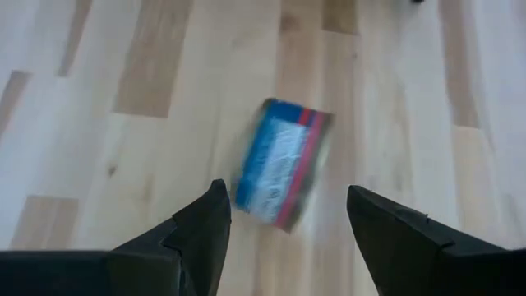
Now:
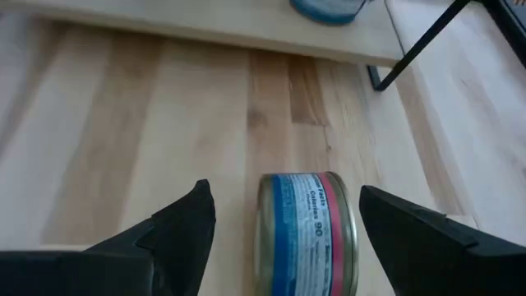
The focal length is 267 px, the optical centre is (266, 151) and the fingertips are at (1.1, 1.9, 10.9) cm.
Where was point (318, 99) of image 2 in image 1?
[352, 6]
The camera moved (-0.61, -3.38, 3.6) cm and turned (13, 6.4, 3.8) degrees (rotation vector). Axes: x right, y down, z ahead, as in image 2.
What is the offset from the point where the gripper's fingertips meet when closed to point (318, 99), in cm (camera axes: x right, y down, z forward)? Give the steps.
In image 1: (352, 6)
Lens distortion: small
Without the rotation = (352, 6) rotated by (-13, -6.4, -3.8) degrees = (307, 76)
Disparity in y = 76 - 99 = -23 px
Pixels from centre = 76 - 151 = -75 px
Depth = (focal length * move down - pixels from centre * move ahead) / disparity = (267 * (-3.38) - (-75) * 3.6) / (-23) = (-902.46 - (-270)) / (-23) = -632.46 / (-23) = 27.5 cm
Right of the camera = (x - centre x) * depth / focal length = (318 - 266) * 27.5 / 267 = 5.4 cm
Down from the camera = (y - centre y) * depth / focal length = (99 - 151) * 27.5 / 267 = -5.4 cm
Offset = (right, down, depth) - fingertips = (5.4, -5.4, 27.5) - (1.1, 1.9, 10.9) = (4.3, -7.3, 16.6) cm
Between the fingers? no
